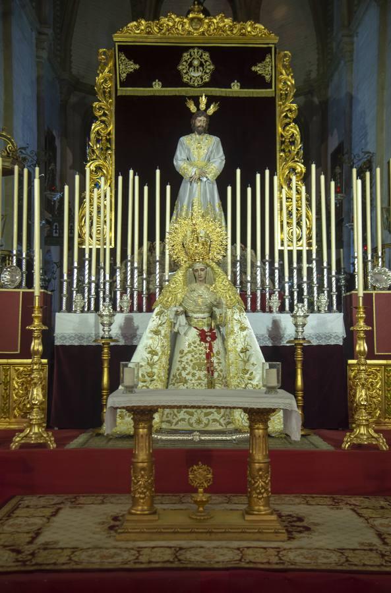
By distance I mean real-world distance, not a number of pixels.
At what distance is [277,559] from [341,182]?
10.3 meters

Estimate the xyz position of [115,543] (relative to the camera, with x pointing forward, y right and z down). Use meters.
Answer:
(3.95, -0.47, 1.46)

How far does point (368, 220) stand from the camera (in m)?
7.02

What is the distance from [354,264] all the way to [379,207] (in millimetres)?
2301

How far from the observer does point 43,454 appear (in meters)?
5.32

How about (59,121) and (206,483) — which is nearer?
(206,483)

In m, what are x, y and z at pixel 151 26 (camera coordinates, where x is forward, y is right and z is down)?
(10.20, -0.67, -4.11)

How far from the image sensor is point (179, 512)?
14.4 feet

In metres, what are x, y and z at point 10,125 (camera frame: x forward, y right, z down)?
(10.76, -2.97, -2.75)

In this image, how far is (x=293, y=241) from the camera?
7.92 m

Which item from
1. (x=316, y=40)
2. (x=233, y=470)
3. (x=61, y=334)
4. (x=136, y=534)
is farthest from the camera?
(x=316, y=40)

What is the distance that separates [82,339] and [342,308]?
2946 millimetres

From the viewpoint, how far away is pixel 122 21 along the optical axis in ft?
49.4

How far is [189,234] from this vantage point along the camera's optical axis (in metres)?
6.64

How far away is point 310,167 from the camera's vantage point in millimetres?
15312

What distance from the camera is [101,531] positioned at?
4199 mm

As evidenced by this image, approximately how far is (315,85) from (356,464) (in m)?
11.0

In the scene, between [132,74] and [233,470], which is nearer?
[233,470]

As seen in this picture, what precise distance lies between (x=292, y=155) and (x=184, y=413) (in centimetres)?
498

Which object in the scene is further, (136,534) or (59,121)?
(59,121)

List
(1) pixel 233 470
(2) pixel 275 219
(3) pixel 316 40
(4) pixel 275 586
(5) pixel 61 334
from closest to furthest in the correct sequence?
(4) pixel 275 586
(1) pixel 233 470
(5) pixel 61 334
(2) pixel 275 219
(3) pixel 316 40

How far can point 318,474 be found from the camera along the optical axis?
5297 millimetres

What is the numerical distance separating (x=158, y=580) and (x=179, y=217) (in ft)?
13.9
